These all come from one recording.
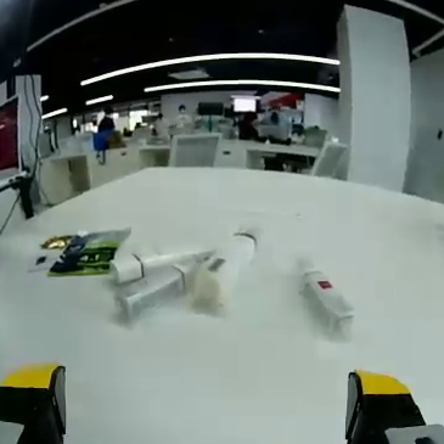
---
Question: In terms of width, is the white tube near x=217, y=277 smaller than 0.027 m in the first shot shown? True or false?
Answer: False.

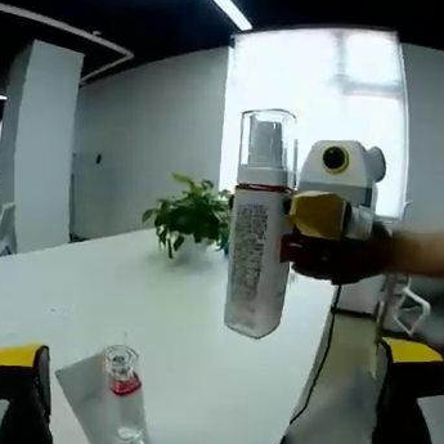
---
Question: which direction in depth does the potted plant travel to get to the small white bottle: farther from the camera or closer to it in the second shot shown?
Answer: closer

